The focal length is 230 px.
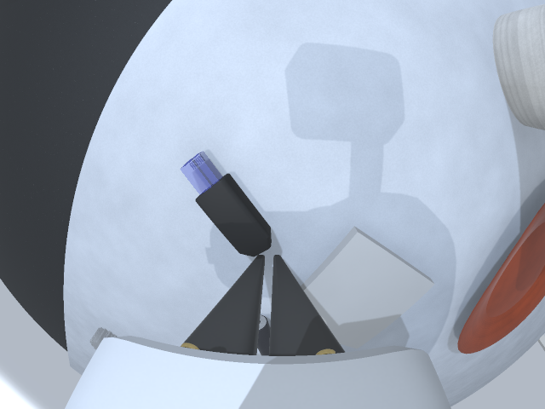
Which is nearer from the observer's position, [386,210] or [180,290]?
[386,210]

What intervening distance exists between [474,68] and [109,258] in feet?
0.86

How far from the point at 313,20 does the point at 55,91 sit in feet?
4.43

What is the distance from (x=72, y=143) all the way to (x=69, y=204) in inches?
14.04

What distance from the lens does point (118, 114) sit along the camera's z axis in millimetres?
93

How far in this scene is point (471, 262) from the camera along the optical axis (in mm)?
117

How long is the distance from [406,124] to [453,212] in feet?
0.21

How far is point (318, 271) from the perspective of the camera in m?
0.12

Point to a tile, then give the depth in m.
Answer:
[364,288], 0.118 m

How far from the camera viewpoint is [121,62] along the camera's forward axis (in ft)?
2.06

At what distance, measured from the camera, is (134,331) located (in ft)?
0.55

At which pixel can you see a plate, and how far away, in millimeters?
[506,290], 125 millimeters

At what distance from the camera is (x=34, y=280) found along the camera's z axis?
4.266 feet

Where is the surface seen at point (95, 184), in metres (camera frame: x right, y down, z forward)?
(-0.109, -0.012, 0.109)

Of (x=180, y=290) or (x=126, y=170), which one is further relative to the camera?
(x=180, y=290)

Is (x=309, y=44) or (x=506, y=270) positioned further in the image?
(x=506, y=270)

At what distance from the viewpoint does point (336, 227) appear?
11.0 cm

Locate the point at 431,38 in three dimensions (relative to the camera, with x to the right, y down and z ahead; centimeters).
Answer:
(7.8, -8.1, 7.0)

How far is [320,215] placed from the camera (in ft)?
0.36

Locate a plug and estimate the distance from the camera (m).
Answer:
(228,206), 0.095 m
